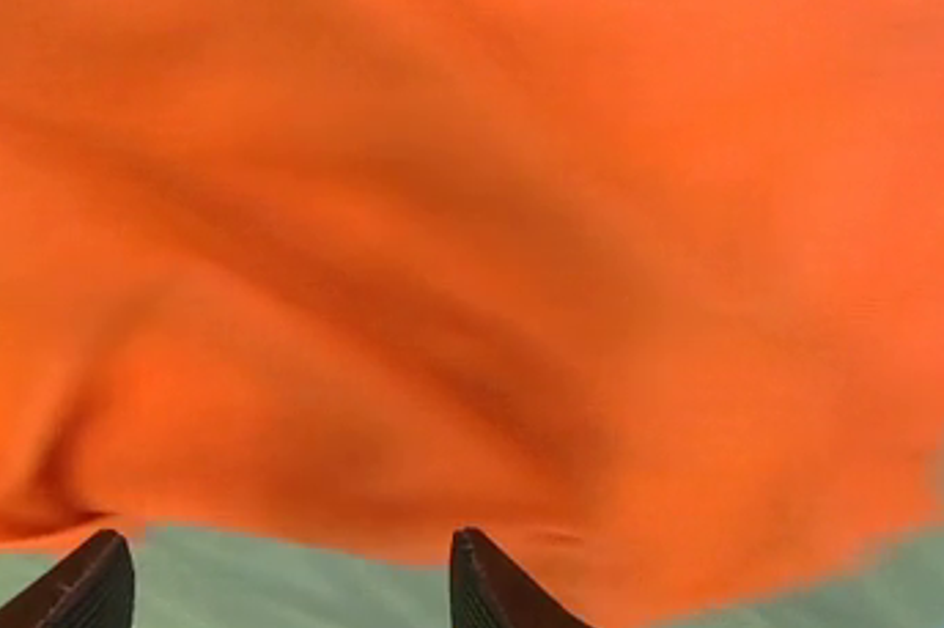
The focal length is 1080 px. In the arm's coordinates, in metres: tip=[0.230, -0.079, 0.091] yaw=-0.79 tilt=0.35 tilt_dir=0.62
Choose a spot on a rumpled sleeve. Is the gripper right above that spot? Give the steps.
Rumpled sleeve: at (270, 242)
Where the gripper would land: (274, 315)
Offset right in the picture ≈ 0.000 m
Offset up in the picture ≈ 0.016 m
Picture right, in the arm's axes = (cos(yaw), sin(yaw)) = (cos(-0.79), sin(-0.79)) = (0.704, -0.710)
Picture up, in the arm's axes = (-sin(yaw), cos(yaw)) = (0.710, 0.704)
Move = offset right * picture right + offset up * picture up = 0.000 * (0.704, -0.710) + 0.016 * (0.710, 0.704) = (0.011, 0.011) m
Target = tip + move = (0.230, -0.079) + (0.011, 0.011) = (0.241, -0.068) m
Length of the move = sqrt(0.011^2 + 0.011^2) = 0.016 m
Lined up (within 0.02 m)? 0.016 < 0.02, so yes
